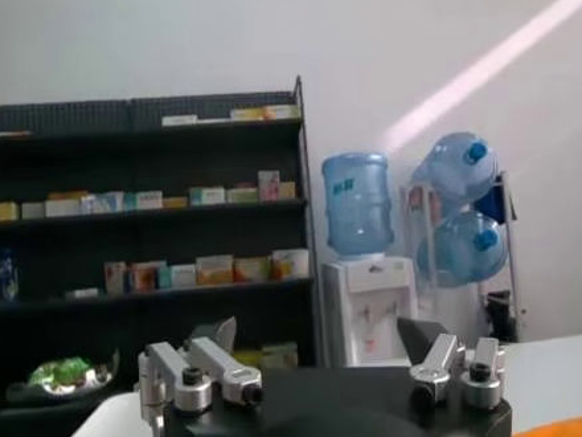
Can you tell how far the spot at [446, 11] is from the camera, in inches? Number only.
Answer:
81.2
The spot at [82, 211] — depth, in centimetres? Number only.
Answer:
168.4
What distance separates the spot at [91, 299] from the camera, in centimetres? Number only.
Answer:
164.8
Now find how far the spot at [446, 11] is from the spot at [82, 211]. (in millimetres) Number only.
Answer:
1860
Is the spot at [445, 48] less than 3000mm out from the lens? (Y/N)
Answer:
Y
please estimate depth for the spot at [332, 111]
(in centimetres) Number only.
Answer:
201.6
